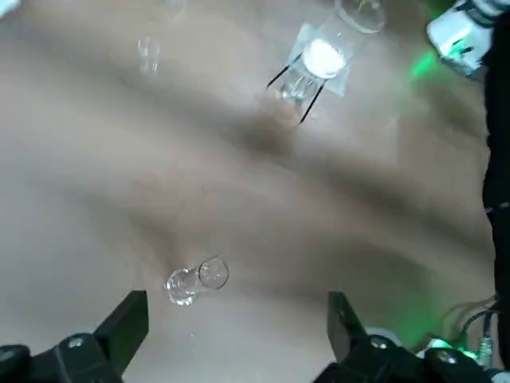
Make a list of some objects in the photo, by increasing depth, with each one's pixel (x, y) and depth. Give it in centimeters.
- clear glass beaker: [184, 286], 50.7 cm
- clear glass beaker: [148, 49], 63.4 cm
- white electronic device: [461, 36], 95.1 cm

